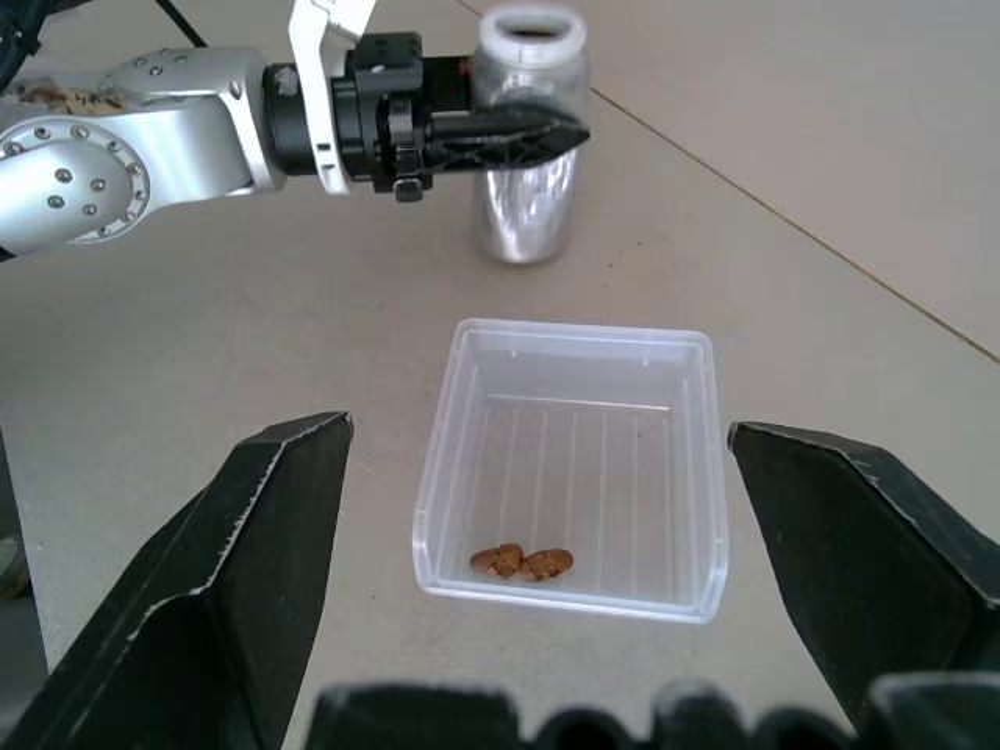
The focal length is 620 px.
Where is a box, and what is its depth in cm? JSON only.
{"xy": [578, 332], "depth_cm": 25.7}
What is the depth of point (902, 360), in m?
0.29
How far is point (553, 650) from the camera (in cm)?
23.0
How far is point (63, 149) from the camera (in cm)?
22.3
